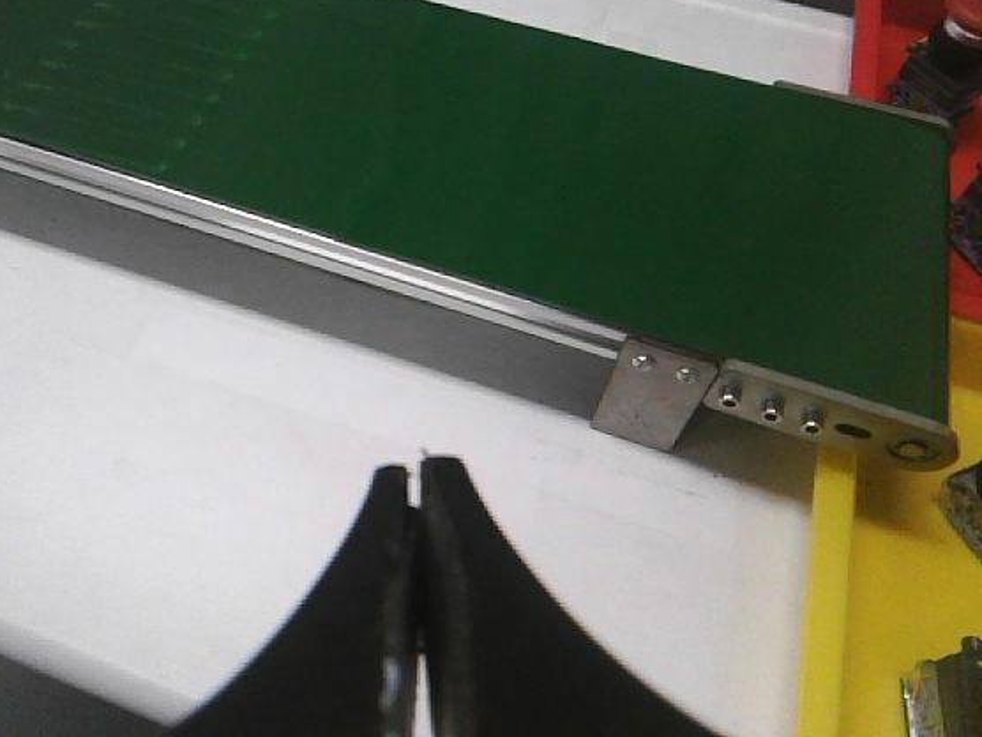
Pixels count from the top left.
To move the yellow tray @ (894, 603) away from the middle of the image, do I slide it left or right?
right

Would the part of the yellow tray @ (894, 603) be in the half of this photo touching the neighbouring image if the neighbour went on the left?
no

